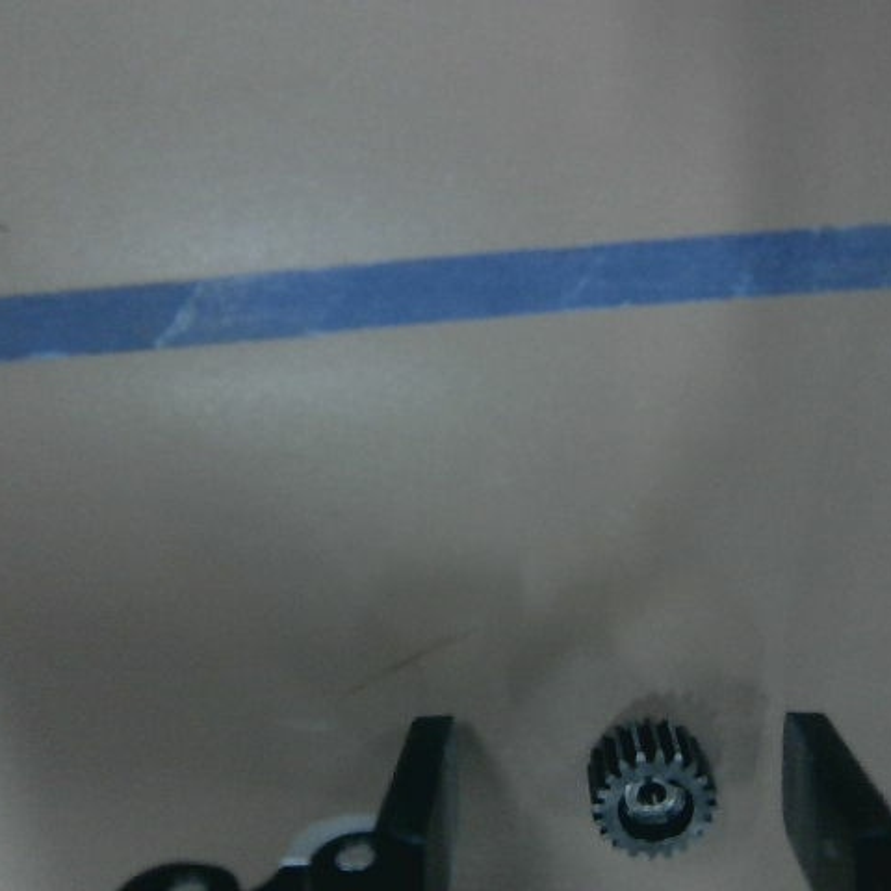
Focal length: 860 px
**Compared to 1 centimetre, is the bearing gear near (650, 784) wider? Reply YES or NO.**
YES

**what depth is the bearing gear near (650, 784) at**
15.3 centimetres

